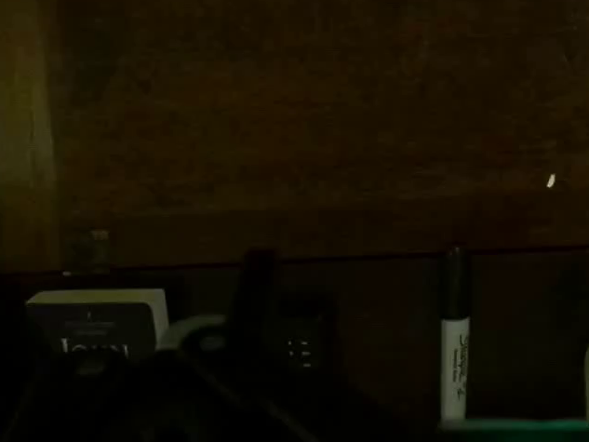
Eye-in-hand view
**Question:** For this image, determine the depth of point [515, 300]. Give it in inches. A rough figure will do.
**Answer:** 18 inches

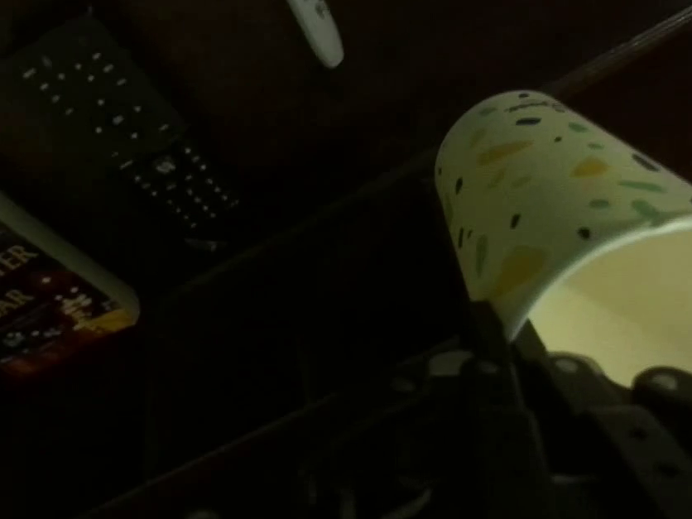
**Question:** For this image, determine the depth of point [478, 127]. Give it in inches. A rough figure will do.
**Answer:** 8 inches

